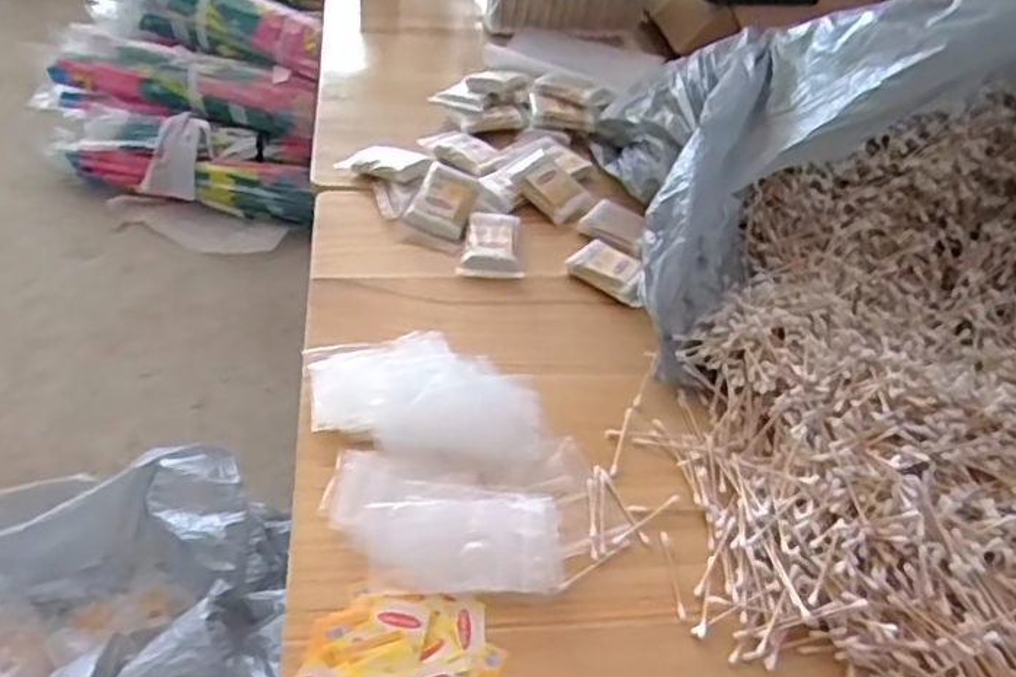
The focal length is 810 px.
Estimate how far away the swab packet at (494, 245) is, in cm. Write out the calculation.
Edge pixels: (456, 271), (524, 271)
True size: about 6.7 cm
Size in pixels = 524 - 456 = 68 px
Depth = focal length * true size / size in pixels = 810 * 6.7 / 68 = 79.8 cm
